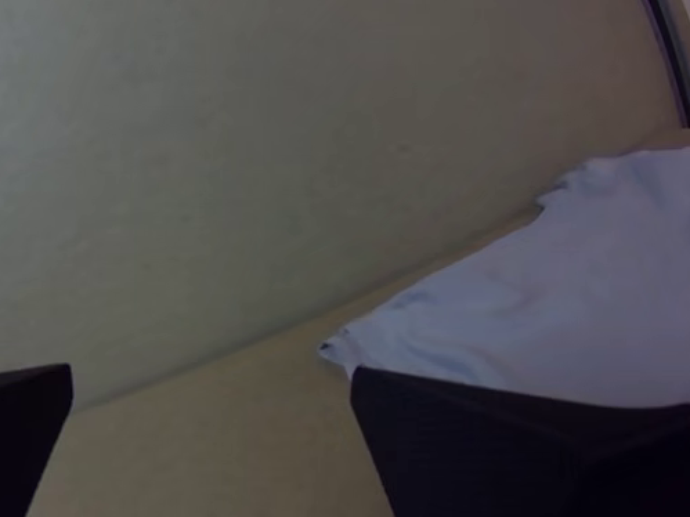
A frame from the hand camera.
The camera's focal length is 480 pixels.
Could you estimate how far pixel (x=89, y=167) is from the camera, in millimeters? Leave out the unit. 484
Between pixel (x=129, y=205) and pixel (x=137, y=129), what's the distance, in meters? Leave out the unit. 0.091
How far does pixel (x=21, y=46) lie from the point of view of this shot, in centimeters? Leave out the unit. 42.3
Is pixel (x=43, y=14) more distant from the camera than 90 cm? no
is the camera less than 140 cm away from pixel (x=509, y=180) yes
